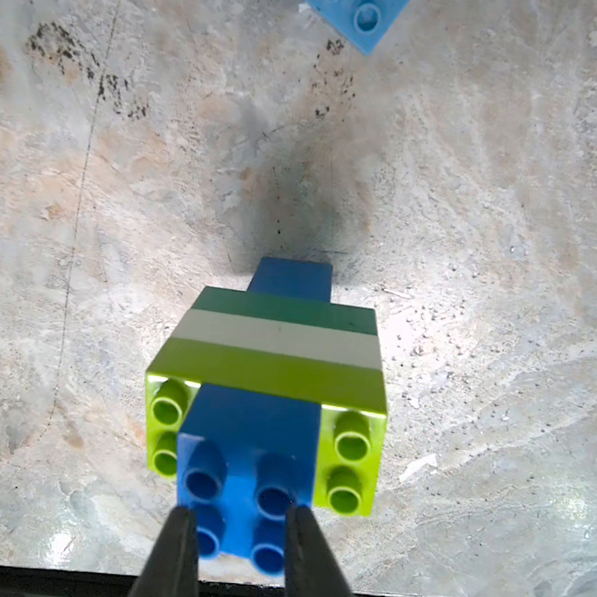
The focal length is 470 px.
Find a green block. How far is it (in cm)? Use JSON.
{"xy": [353, 433], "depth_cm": 11.3}
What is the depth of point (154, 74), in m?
0.194
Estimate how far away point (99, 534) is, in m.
0.287
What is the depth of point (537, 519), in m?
0.231
